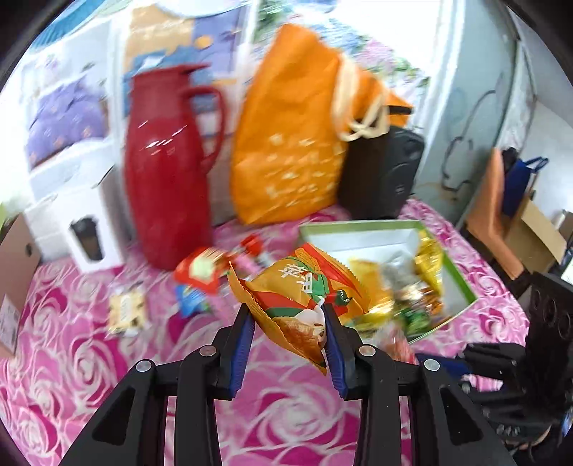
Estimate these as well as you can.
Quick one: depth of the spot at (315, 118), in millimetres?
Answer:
approximately 310 millimetres
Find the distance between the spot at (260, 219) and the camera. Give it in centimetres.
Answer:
approximately 35.7 centimetres
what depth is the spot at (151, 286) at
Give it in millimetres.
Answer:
approximately 276 millimetres
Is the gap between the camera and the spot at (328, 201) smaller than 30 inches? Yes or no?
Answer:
yes
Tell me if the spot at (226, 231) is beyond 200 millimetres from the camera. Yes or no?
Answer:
yes
